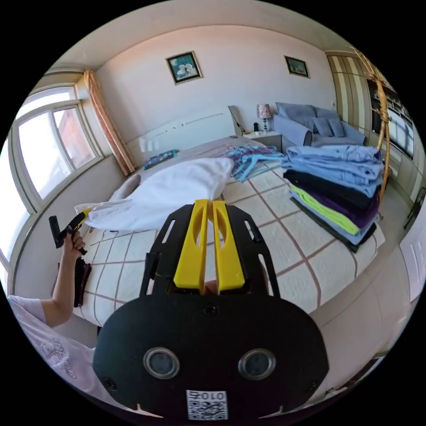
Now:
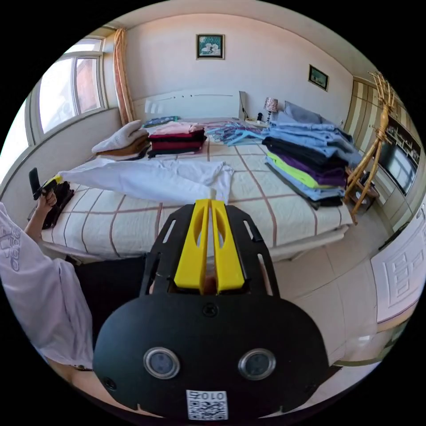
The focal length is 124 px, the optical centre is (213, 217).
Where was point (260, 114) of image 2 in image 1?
[256, 124]
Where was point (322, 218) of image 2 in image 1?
[361, 258]
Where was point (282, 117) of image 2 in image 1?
[279, 121]
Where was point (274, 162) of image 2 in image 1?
[301, 198]
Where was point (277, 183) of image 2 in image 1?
[312, 228]
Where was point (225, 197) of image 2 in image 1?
hidden
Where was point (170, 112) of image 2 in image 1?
[167, 146]
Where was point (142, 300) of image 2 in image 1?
on the gripper
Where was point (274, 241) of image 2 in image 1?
[317, 304]
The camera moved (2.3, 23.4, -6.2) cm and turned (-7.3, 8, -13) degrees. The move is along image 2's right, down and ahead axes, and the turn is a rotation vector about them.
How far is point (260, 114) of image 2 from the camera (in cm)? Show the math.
Match in image 1: (256, 124)
Lens distortion: too large to triangulate
Depth ≈ 186.5 cm
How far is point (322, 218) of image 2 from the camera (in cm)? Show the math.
Match in image 1: (361, 258)
Lens distortion: too large to triangulate
Depth ≈ 39.9 cm
